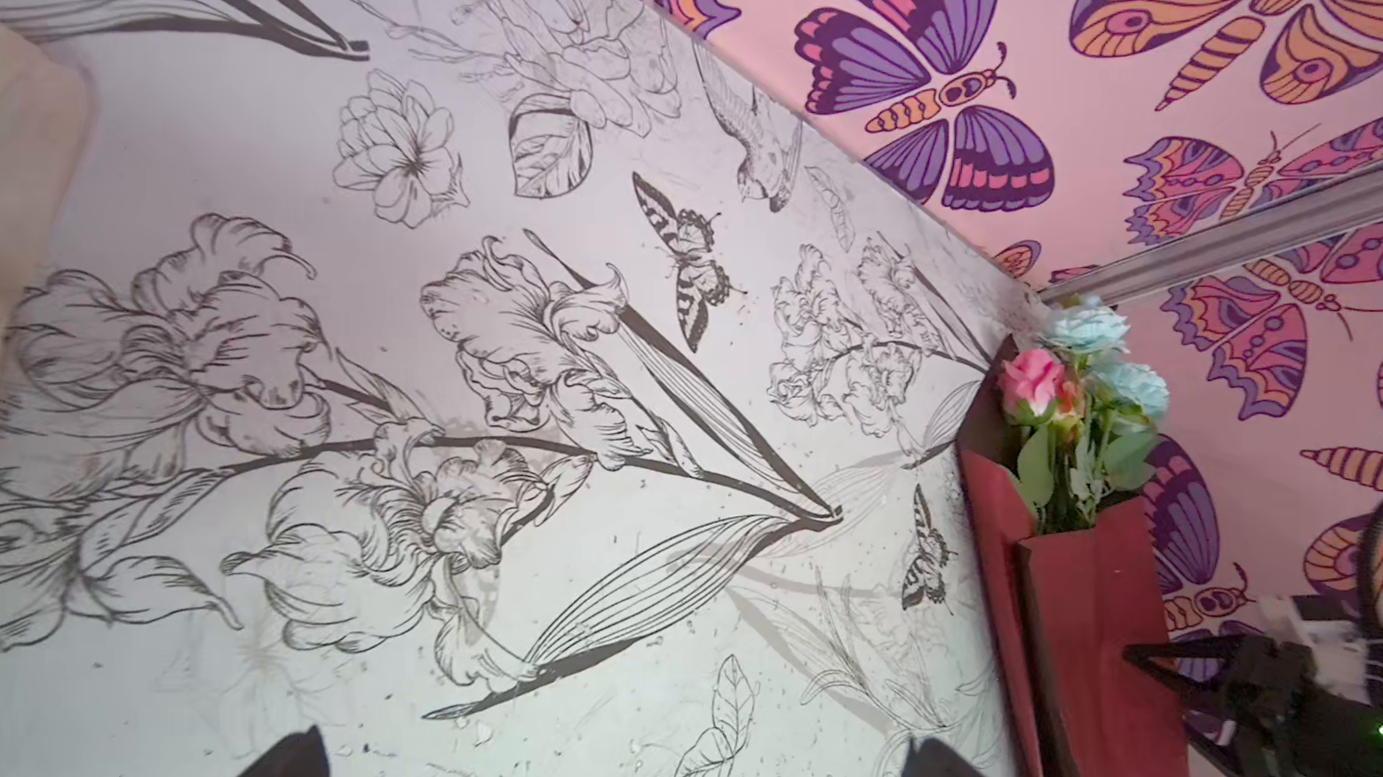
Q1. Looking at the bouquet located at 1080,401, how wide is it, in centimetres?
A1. 14.3

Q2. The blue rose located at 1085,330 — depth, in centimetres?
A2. 53.5

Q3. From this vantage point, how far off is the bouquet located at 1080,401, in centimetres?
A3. 55.8

